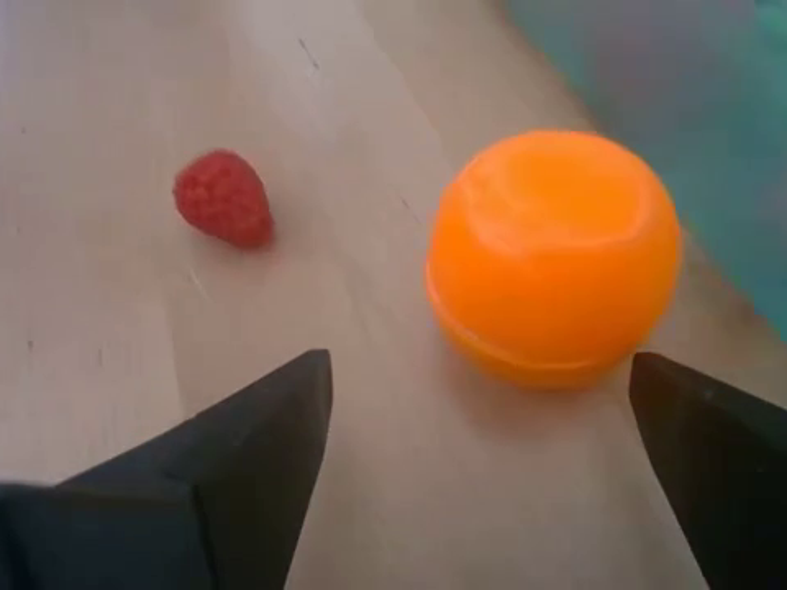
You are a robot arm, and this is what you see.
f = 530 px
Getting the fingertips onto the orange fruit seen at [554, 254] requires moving 0.4 in to the right, 1.1 in up and 0.1 in back.
